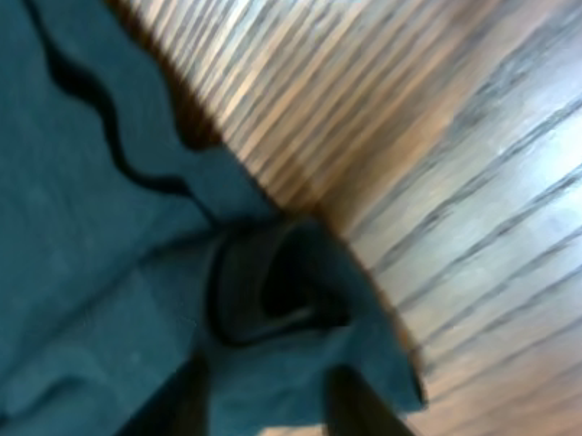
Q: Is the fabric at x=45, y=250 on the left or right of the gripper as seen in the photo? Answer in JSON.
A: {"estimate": "left"}
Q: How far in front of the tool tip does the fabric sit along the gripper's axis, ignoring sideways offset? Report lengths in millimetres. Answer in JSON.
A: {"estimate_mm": 46}
